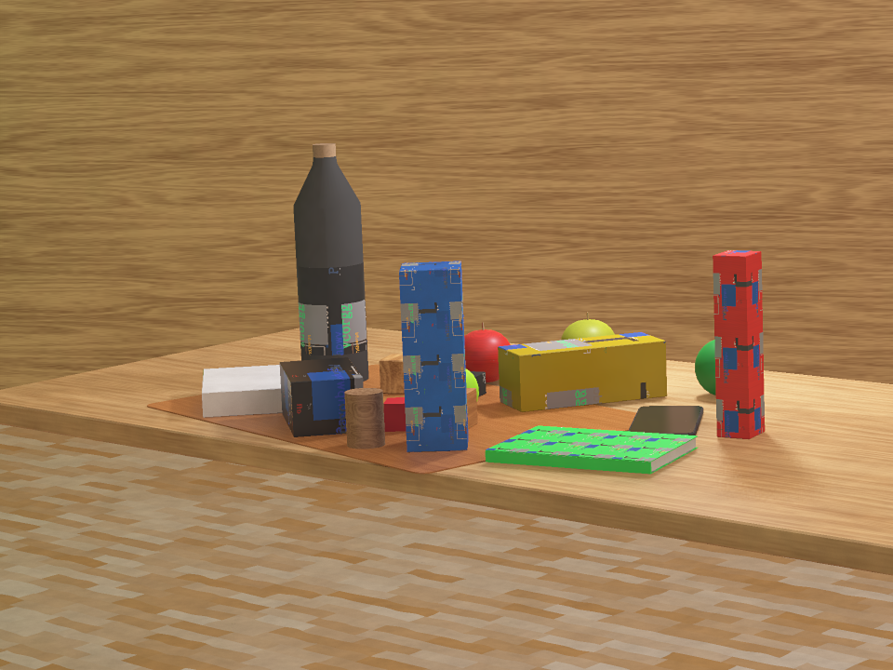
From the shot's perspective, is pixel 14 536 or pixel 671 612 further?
pixel 14 536

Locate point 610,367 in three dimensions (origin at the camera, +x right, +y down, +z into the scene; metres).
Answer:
(0.200, 0.039, 2.905)

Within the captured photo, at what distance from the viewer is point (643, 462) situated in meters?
2.524

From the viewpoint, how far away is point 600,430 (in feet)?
8.816

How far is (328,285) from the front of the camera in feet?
10.102

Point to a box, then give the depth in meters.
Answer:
(317, 395), 2.782 meters

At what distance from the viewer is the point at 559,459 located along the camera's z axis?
2.570 meters

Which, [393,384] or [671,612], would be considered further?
[671,612]

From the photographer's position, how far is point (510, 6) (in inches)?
235.48

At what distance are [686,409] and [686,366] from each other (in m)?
0.332

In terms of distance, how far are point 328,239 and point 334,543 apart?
2060mm

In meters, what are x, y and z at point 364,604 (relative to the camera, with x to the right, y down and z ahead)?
(-0.158, 0.518, 4.578)

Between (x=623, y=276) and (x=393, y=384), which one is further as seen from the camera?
(x=623, y=276)

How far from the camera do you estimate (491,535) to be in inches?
199.34

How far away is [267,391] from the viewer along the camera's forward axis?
292.7 centimetres

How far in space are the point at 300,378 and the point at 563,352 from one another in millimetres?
325

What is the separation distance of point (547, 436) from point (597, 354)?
26.0 cm

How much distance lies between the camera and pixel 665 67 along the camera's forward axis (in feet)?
19.412
